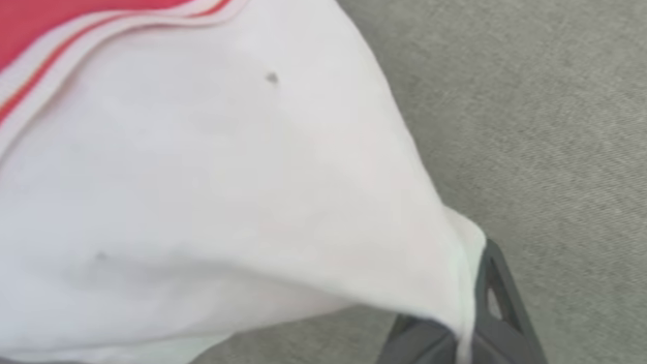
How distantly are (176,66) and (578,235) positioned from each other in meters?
0.134

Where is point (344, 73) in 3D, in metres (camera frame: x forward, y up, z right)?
(0.131, 0.027, 0.005)

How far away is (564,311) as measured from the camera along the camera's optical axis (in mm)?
157

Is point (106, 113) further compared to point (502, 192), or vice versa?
point (502, 192)

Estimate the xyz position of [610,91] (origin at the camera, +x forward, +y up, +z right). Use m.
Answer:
(0.175, 0.034, 0.108)

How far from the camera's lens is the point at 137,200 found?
5.17 inches

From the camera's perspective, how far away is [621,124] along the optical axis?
0.172 meters

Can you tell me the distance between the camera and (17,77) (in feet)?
0.501

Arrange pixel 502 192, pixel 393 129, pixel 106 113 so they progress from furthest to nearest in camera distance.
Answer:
pixel 502 192 > pixel 106 113 > pixel 393 129

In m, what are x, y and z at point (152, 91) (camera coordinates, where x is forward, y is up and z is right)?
(0.144, 0.023, -0.042)

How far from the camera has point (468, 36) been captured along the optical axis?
18.1 cm

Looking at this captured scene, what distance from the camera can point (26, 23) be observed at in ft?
0.528

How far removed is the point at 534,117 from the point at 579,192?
3.1cm

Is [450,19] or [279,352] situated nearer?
[279,352]

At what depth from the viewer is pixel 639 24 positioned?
184mm

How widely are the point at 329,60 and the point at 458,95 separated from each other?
61mm

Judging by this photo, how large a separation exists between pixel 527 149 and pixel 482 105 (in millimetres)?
22

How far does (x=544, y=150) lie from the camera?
0.170 metres

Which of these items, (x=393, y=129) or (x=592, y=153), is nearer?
(x=393, y=129)

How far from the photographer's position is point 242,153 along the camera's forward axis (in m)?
0.132

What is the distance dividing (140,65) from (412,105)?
8.1 cm

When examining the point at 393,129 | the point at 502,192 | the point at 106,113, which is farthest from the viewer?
the point at 502,192

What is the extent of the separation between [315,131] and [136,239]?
0.046 meters
